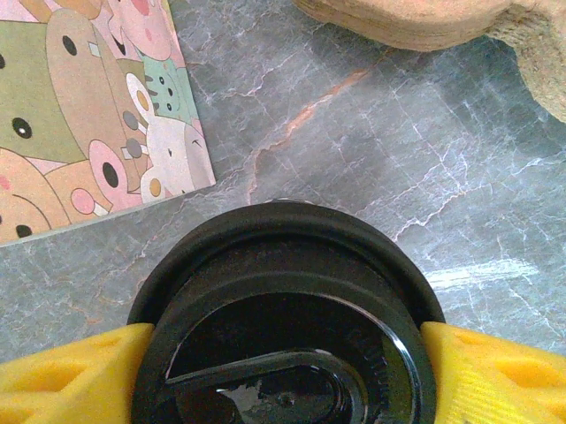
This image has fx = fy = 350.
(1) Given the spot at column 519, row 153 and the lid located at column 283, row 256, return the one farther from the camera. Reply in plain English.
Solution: Looks like the spot at column 519, row 153.
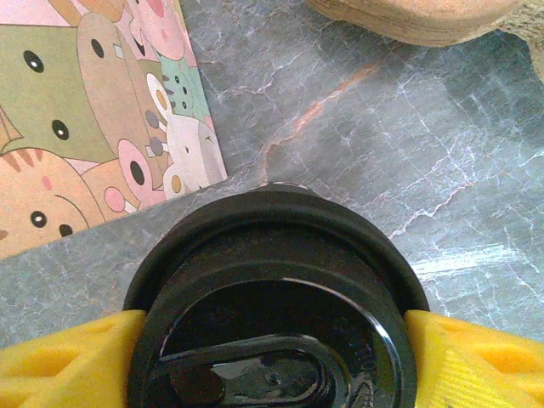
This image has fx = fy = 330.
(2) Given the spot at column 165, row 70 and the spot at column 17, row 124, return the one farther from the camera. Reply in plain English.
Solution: Looks like the spot at column 165, row 70.
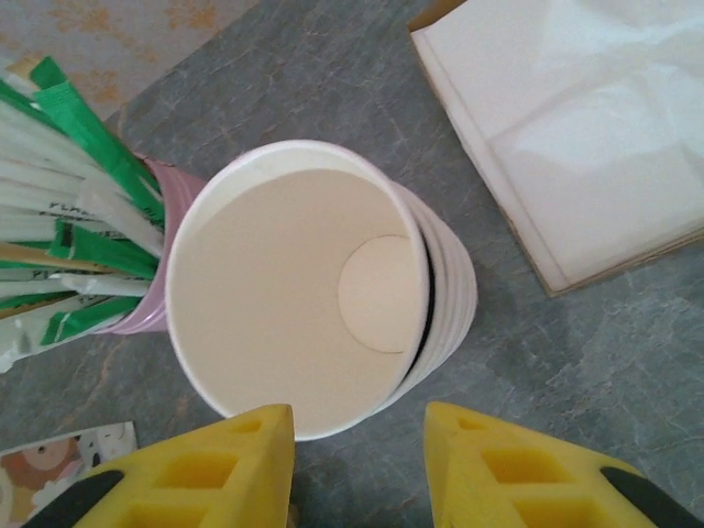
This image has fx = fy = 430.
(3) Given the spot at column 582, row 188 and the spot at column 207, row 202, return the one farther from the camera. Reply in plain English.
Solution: Looks like the spot at column 582, row 188.
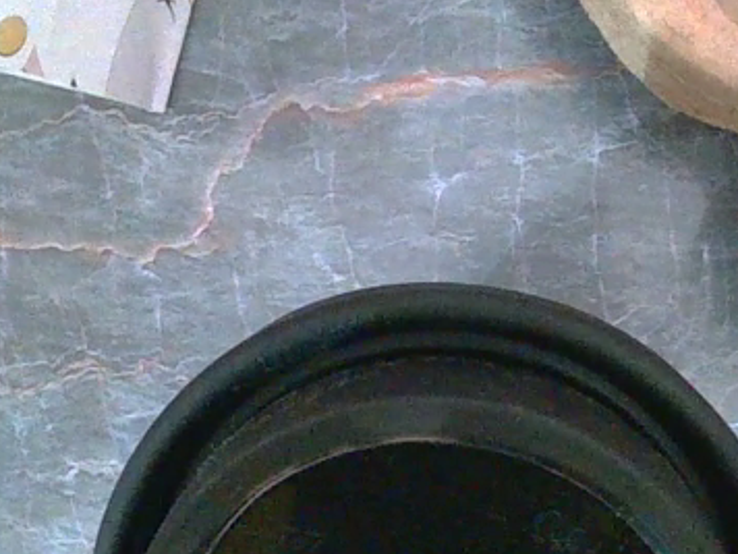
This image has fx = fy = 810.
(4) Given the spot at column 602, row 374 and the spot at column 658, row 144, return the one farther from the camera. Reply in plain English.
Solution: Looks like the spot at column 658, row 144.
